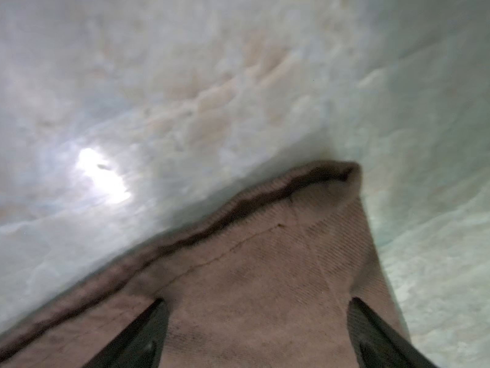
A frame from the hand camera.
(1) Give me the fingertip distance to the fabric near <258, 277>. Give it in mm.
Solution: Something like 14 millimeters.
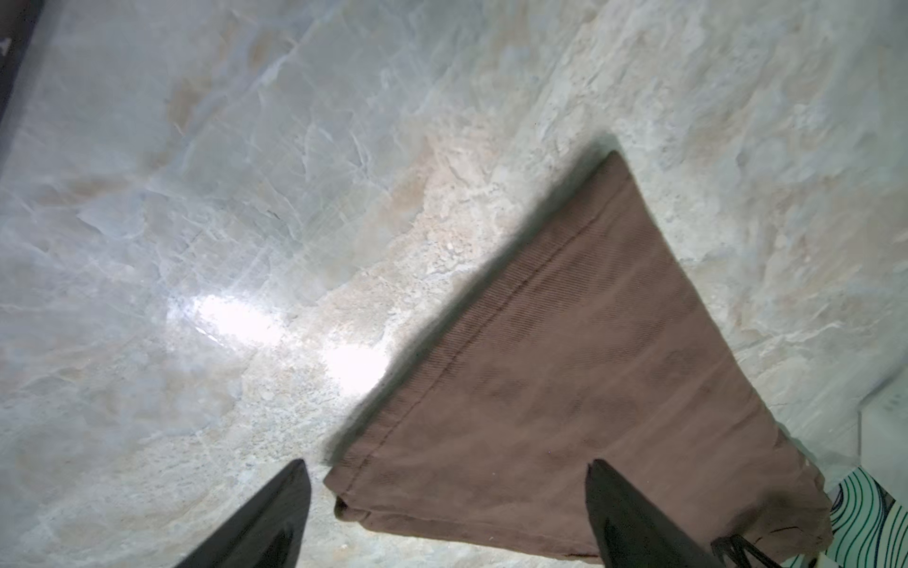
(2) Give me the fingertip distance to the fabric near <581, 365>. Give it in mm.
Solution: Something like 141 millimeters.
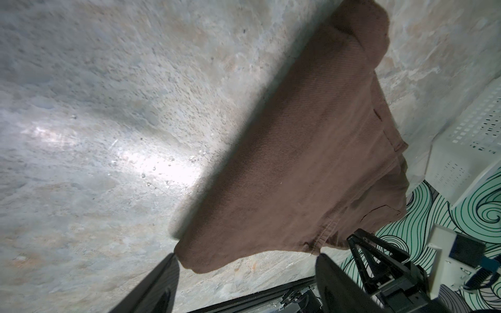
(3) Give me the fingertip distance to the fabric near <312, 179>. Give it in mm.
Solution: Something like 145 millimeters.
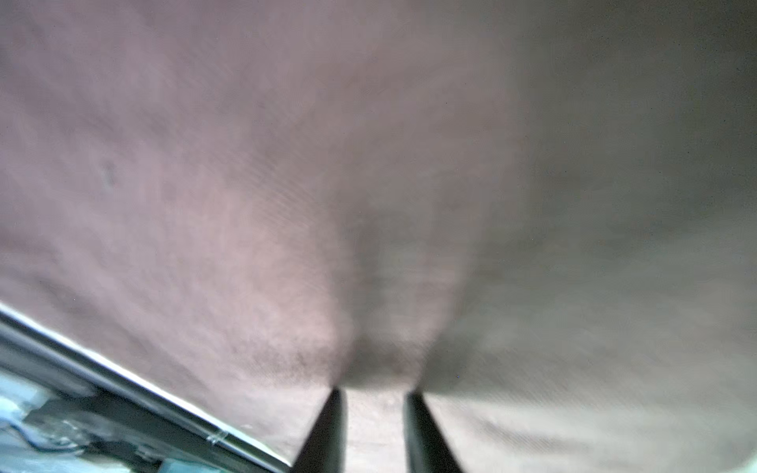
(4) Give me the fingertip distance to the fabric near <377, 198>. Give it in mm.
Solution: Something like 72 millimeters.
